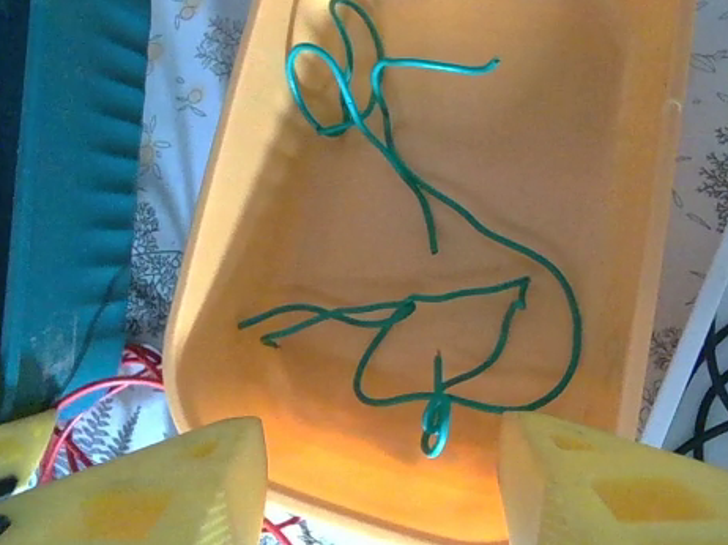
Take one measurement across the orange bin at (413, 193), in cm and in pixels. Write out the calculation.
Real size ≈ 16.6 cm
Endpoints: (210, 162), (663, 231)
Size in pixels = √((663 - 210)² + (231 - 162)²) = 458 px
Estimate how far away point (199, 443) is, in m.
0.08
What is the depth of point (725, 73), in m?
0.26
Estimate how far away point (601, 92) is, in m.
0.26
